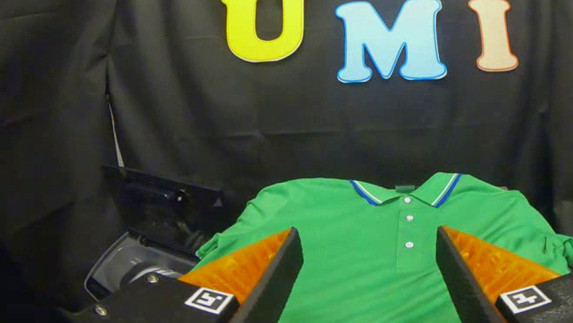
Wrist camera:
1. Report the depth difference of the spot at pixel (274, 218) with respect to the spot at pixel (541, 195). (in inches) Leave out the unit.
-15.7
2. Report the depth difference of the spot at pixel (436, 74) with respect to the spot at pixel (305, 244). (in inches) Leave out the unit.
18.1
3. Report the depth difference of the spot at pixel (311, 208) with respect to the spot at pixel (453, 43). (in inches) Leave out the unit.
-13.2
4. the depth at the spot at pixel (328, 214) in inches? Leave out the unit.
14.3
